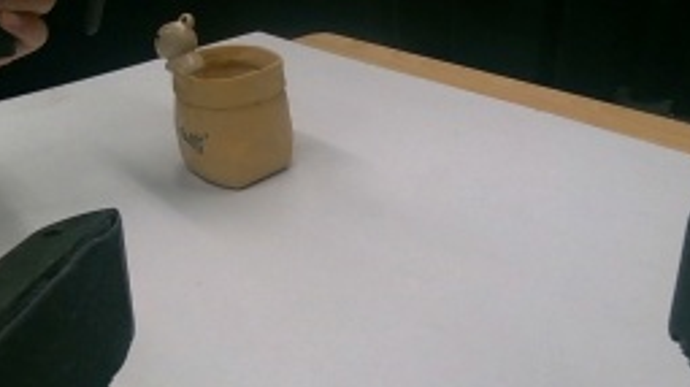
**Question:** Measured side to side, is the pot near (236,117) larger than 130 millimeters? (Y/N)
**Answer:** N

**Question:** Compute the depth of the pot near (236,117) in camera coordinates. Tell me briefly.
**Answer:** The pot near (236,117) appears at a camera distance of 37.3 centimeters.

